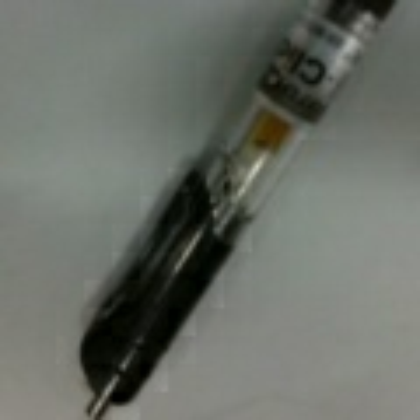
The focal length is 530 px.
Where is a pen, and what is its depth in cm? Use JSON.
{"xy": [204, 218], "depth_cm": 9.5}
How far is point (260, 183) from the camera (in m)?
0.091
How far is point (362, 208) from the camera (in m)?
0.103
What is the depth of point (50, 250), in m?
0.108
